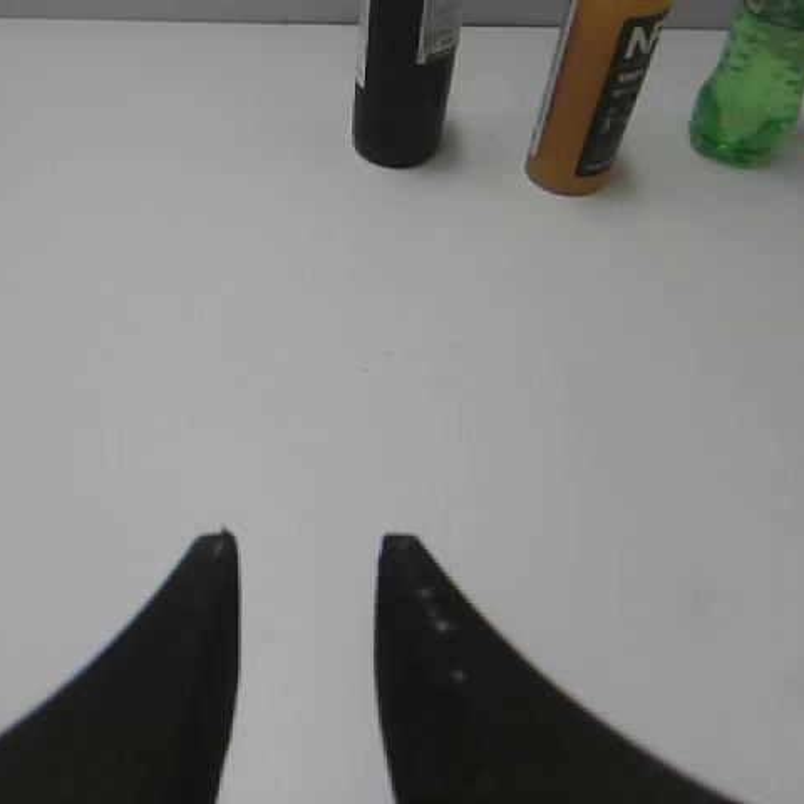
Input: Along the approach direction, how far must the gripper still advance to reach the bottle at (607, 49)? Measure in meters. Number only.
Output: 0.390
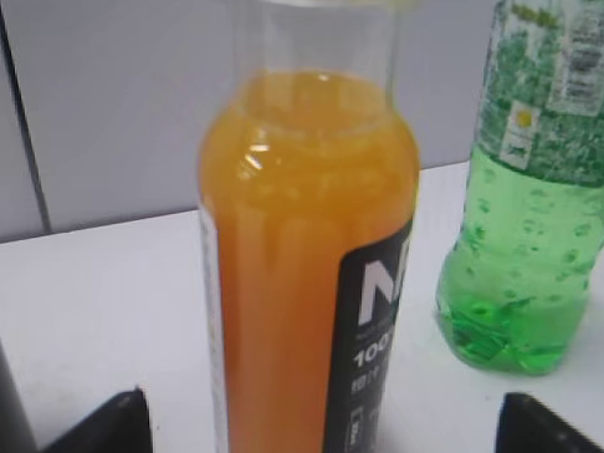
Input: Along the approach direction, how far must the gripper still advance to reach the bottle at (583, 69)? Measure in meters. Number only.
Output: 0.094
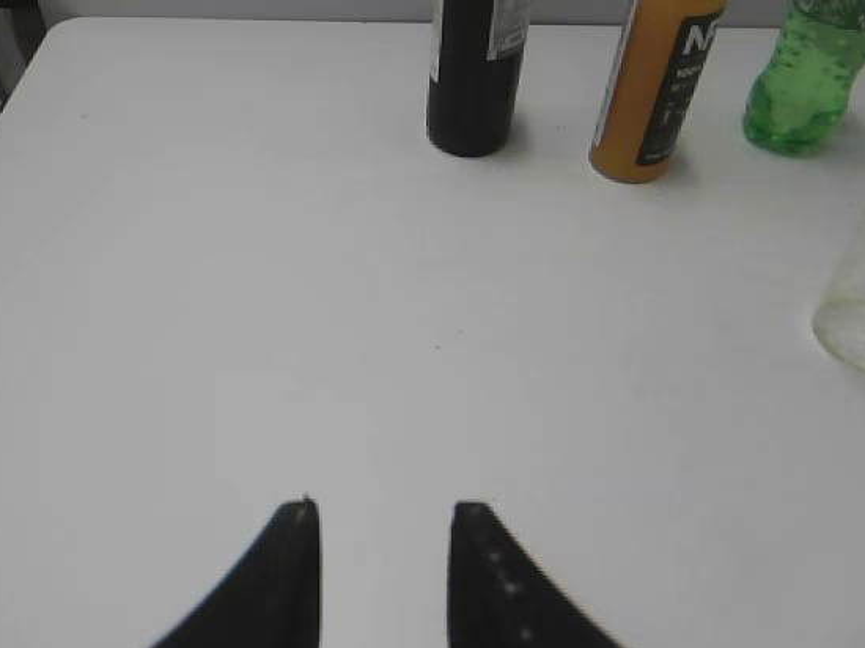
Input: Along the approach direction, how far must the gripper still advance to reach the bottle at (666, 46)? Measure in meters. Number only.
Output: 0.390
